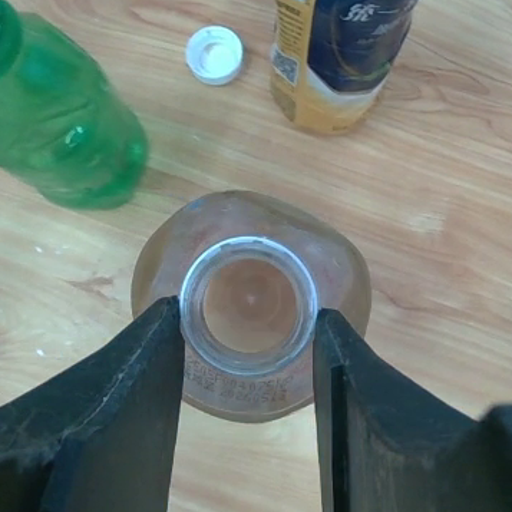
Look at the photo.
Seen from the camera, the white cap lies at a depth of 34 cm.
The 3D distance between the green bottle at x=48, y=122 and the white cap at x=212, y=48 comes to 14 cm.
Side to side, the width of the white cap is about 3 cm.
